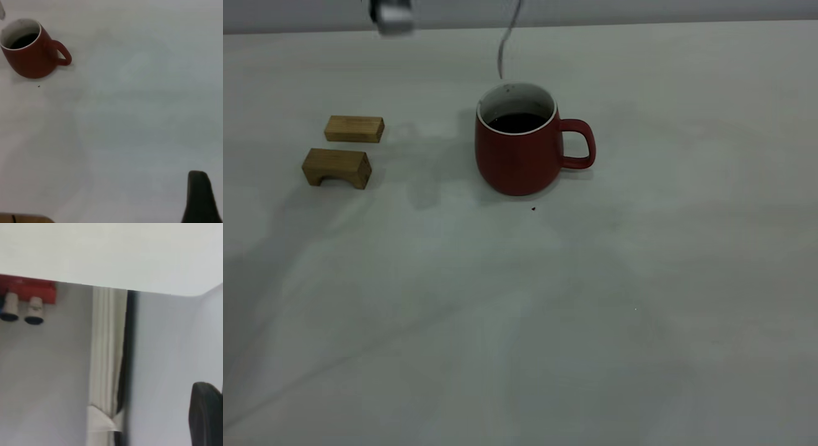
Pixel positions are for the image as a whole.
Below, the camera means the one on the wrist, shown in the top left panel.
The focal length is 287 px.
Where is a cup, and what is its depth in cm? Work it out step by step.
Pixel: (27, 50)
Opposite edges: (7, 59), (51, 38)
Size in the image = √((51 - 7)² + (59 - 38)²) = 49 px
Actual size ≈ 8.8 cm
Depth = focal length × actual size / size in the image = 287 × 8.8 / 49 = 51.5 cm
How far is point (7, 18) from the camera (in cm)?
65.5
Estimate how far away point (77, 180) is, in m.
0.474
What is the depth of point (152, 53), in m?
0.598
